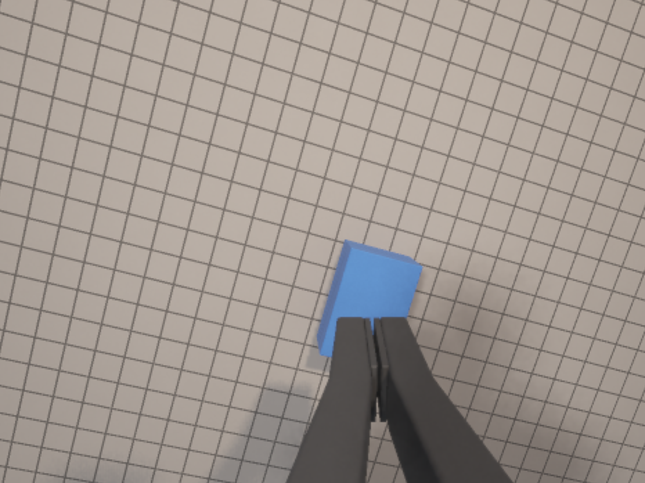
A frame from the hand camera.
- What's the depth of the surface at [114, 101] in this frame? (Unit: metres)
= 0.188
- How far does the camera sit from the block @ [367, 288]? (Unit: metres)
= 0.189
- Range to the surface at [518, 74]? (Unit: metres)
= 0.199
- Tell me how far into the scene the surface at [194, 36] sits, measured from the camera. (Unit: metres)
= 0.186
